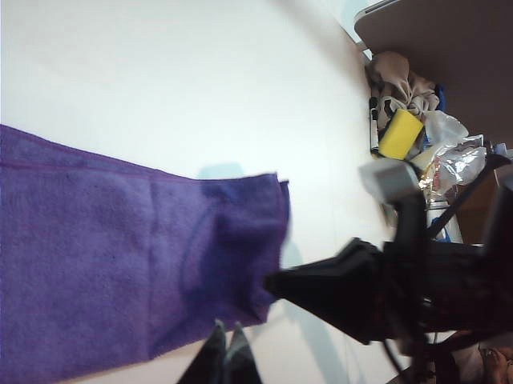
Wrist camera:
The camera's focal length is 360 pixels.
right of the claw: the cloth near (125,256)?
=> No
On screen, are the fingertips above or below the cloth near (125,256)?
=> Below
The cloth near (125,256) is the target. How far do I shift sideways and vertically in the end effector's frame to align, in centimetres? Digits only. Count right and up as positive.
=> [-9.2, -9.0]
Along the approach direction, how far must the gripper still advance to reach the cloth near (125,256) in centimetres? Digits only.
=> 14.4
